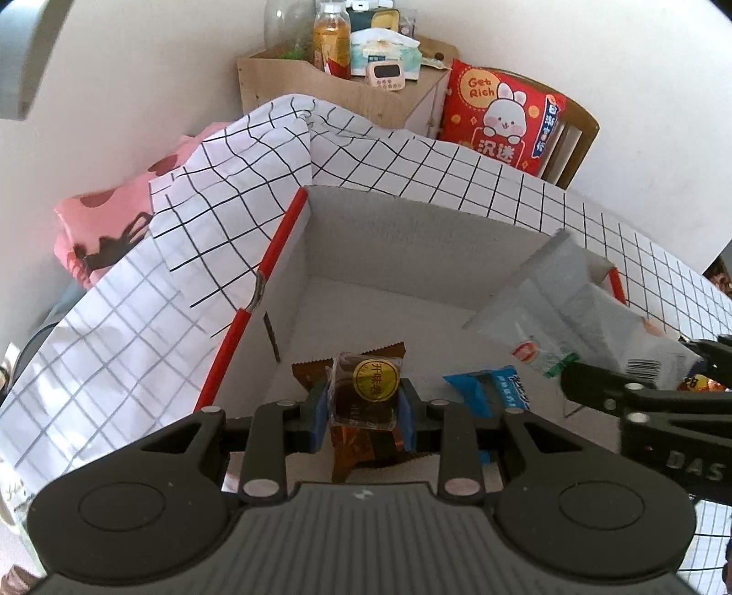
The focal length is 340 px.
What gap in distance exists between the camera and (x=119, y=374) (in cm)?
24.7

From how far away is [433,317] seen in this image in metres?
0.316

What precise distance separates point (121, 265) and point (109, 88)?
28.4cm

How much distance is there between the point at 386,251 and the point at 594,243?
1.114 feet

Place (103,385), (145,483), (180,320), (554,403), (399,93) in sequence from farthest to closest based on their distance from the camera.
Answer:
1. (399,93)
2. (180,320)
3. (554,403)
4. (103,385)
5. (145,483)

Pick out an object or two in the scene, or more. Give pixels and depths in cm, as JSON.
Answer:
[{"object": "yellow round label", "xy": [366, 388], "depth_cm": 13.8}, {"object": "red rabbit cushion", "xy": [498, 119], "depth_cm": 80.0}, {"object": "blue packet", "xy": [489, 388], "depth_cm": 24.6}, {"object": "red-edged cardboard box", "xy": [411, 238], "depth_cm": 27.5}, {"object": "timer", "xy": [387, 75], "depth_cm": 54.1}, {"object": "orange-brown packet", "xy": [362, 448], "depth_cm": 20.4}]

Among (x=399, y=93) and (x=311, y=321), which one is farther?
(x=399, y=93)

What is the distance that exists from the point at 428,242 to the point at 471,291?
0.067 metres

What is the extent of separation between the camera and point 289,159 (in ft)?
1.325

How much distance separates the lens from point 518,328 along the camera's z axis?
0.147m

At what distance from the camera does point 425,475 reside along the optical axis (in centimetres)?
23.4

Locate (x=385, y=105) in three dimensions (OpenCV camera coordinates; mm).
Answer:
(39, -331, 494)

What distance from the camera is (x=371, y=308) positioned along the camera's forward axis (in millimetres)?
317

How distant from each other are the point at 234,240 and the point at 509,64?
981 mm

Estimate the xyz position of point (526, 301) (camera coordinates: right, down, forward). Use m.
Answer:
(0.072, -0.002, 0.138)

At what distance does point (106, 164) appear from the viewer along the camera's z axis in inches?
14.40

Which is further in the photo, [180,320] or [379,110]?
[379,110]

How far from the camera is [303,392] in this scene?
26.9cm
